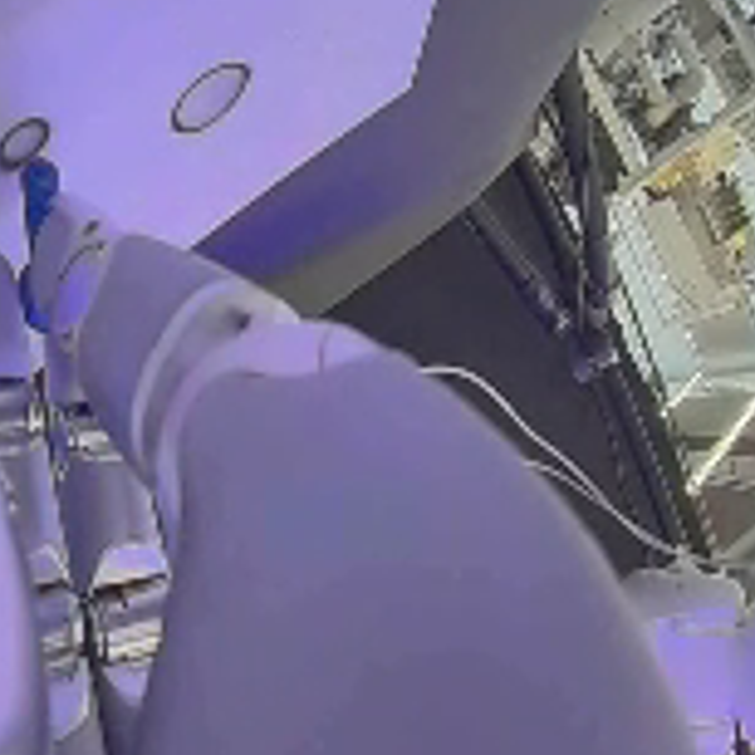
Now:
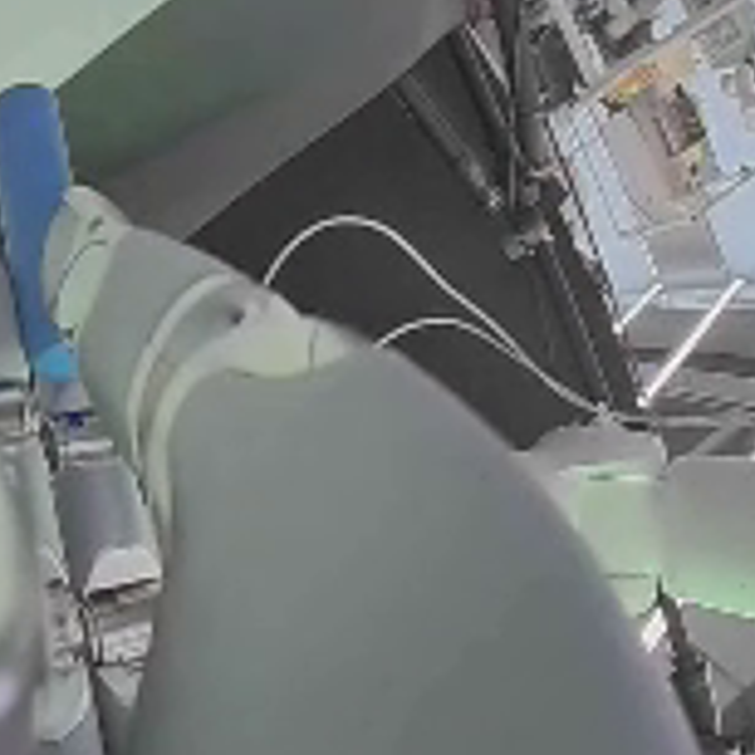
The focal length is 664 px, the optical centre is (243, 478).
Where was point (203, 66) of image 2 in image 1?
[304, 225]
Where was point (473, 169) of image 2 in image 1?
[541, 291]
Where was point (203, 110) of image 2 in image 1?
[295, 260]
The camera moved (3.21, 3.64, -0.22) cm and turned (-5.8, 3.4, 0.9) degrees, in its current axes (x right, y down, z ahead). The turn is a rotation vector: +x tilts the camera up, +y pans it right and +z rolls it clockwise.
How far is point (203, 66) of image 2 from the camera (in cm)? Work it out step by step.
In image 1: (304, 225)
Lens distortion: too large to triangulate
Estimated depth ≈ 33.3 cm
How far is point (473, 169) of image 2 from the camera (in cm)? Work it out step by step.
In image 1: (541, 291)
Lens distortion: too large to triangulate
Estimated depth ≈ 66.0 cm
